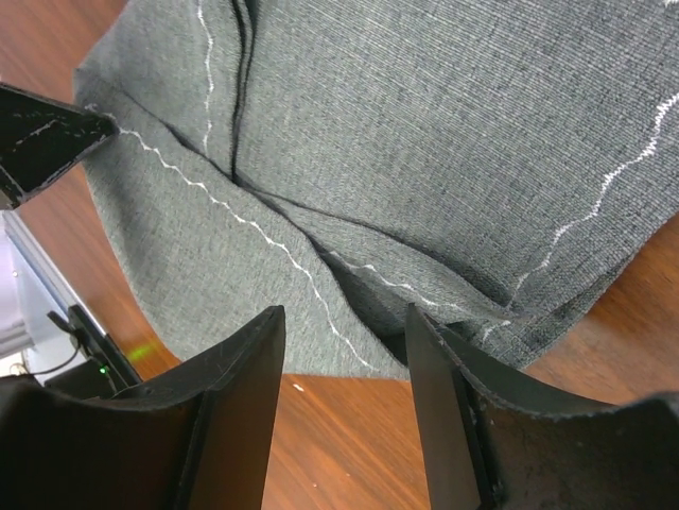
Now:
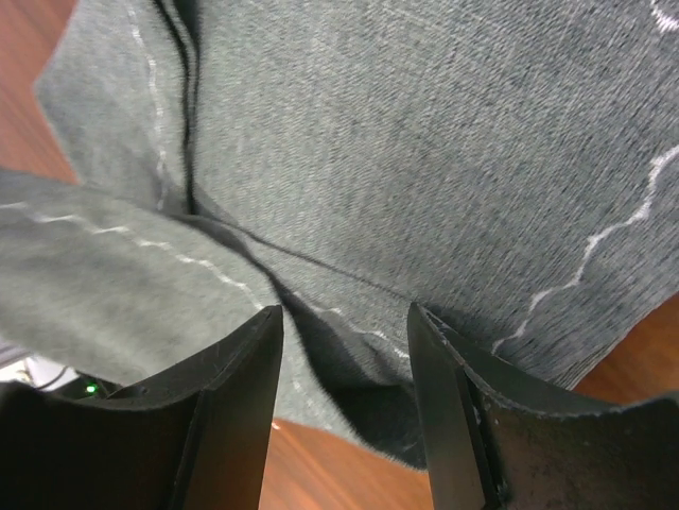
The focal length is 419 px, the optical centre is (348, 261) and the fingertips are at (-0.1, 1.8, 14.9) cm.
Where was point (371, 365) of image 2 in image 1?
[402, 314]
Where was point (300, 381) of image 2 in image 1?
[337, 324]
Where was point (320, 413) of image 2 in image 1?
[358, 348]
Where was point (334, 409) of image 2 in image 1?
[373, 339]
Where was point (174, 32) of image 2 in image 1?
[237, 12]
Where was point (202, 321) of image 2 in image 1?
[250, 278]
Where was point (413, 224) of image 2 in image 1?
[450, 177]
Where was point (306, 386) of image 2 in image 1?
[343, 325]
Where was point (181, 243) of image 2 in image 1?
[237, 205]
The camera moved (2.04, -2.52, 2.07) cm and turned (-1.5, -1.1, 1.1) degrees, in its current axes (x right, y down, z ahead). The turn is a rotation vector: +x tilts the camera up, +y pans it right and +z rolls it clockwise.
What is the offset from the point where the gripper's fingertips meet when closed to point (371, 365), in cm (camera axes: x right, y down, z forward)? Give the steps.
Match in image 1: (402, 314)
Lens distortion: small
With the camera's turn undone = (402, 314) rotated by (1.5, 1.1, -1.1) degrees = (411, 302)
Parallax in y = 302 − 365 = -63 px
Pixels from centre = 302 − 261 = 41 px
Depth = (focal length × move down − pixels from centre × move ahead) / parallax = (419 × (-2.52) − 41 × 2.07) / (-63) = (-1055.88 − 84.87) / (-63) = -1140.75 / (-63) = 18.1 cm
Right of the camera = (x − centre x) × depth / focal length = (371 − 348) × 18.1 / 419 = 1.0 cm
Down from the camera = (y − centre y) × depth / focal length = (365 − 261) × 18.1 / 419 = 4.5 cm
Offset = (right, down, depth) − fingertips = (1.0, 4.5, 18.1) − (-0.1, 1.8, 14.9) = (1.1, 2.7, 3.2) cm
Between the fingers? no
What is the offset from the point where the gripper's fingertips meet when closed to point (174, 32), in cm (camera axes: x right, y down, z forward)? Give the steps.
Match in image 1: (237, 12)
Lens distortion: small
With the camera's turn undone = (237, 12) rotated by (1.5, 1.1, -1.1) degrees = (239, 0)
Parallax in x = 239 − 174 = 65 px
Pixels from centre = 239 − 348 = -109 px
Depth = (focal length × move right − pixels from centre × move ahead) / parallax = (419 × 2.04 − (-109) × 2.07) / 65 = (854.76 − (-225.63)) / 65 = 1080.39 / 65 = 16.6 cm
Right of the camera ≈ -7.0 cm
Down from the camera ≈ -9.2 cm
Offset = (right, down, depth) − fingertips = (-7.0, -9.2, 16.6) − (-0.1, 1.8, 14.9) = (-6.9, -11.0, 1.7) cm
Between the fingers? no
